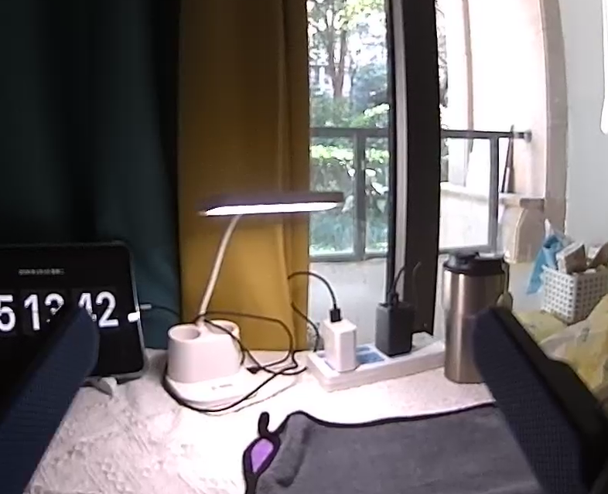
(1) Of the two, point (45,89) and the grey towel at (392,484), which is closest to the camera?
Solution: It's the grey towel at (392,484).
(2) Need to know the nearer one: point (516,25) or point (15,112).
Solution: Point (15,112) is closest.
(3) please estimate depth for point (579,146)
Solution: Roughly 223.6cm from the viewpoint.
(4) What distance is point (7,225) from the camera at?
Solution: Maybe 56.2cm.
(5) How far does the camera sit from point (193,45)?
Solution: 52.8cm or so.
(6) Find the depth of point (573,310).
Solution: Maybe 61.6cm.
